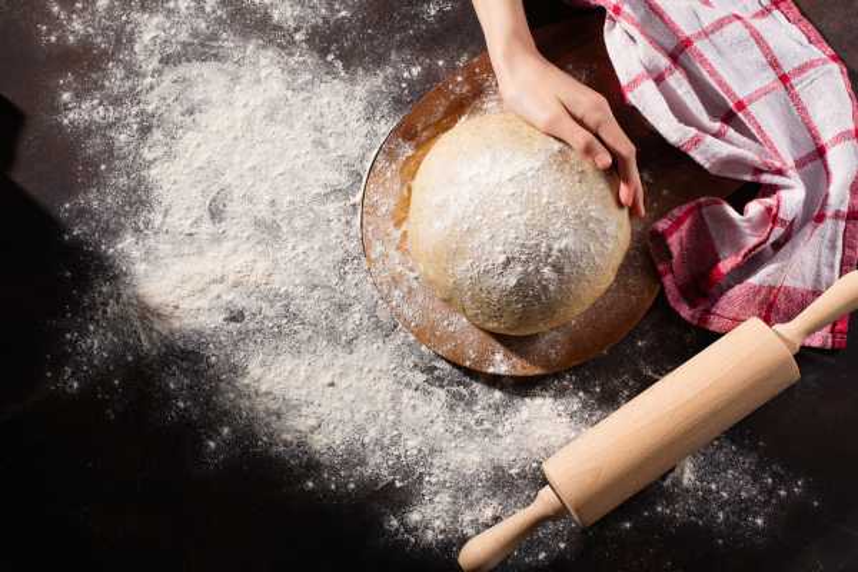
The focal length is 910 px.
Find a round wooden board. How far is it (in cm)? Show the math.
Position in the image: (484, 99)
Edges: (412, 331), (624, 105)
Apparent size = √((624 − 412)² + (331 − 105)²) = 310 px
Physical size ≈ 27.4 cm
Depth = focal length × physical size ÷ apparent size = 910 × 27.4 ÷ 310 = 80.4 cm
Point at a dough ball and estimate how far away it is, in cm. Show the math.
Position in the image: (514, 225)
Edges: (428, 153), (599, 293)
Apparent size = √((599 − 428)² + (293 − 153)²) = 221 px
Physical size ≈ 17.9 cm
Depth = focal length × physical size ÷ apparent size = 910 × 17.9 ÷ 221 = 73.7 cm
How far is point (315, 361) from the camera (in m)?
0.845
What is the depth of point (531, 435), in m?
0.841
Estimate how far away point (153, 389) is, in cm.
85.2
